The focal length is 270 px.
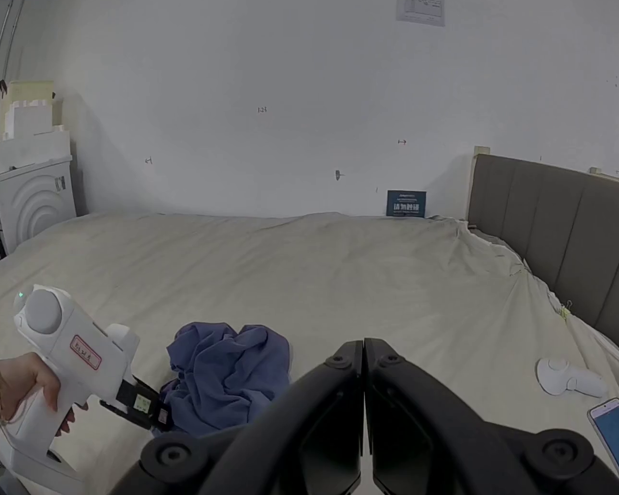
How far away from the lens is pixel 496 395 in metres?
0.29

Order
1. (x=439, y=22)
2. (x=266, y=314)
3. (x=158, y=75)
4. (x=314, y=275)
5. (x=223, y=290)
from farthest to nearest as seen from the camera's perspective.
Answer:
(x=158, y=75), (x=439, y=22), (x=314, y=275), (x=223, y=290), (x=266, y=314)

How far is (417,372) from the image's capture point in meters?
0.08

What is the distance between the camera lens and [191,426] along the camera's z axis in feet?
0.95

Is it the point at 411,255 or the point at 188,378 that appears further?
the point at 411,255

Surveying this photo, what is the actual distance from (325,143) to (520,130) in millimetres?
930

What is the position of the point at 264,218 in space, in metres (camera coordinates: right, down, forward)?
(-0.193, -0.120, 1.152)

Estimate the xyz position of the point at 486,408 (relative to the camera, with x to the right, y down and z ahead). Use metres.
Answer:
(0.225, 0.230, 0.277)

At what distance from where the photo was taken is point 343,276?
0.65m

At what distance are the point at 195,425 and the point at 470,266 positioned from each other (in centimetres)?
68.5

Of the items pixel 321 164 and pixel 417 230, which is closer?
pixel 417 230

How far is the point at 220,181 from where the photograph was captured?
4.005ft

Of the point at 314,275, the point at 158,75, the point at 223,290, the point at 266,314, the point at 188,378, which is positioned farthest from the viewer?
the point at 158,75

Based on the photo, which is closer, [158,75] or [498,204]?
[498,204]

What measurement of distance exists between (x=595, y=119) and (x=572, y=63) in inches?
13.87

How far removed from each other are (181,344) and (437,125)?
1167 millimetres

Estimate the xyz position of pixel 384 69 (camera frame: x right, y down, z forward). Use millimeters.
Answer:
(281, -741, 940)

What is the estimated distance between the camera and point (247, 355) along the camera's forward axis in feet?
1.20

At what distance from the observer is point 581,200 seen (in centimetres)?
36.0

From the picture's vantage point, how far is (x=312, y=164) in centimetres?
113.7

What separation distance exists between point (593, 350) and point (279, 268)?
714mm

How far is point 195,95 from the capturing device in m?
1.09

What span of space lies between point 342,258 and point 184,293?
1.370ft
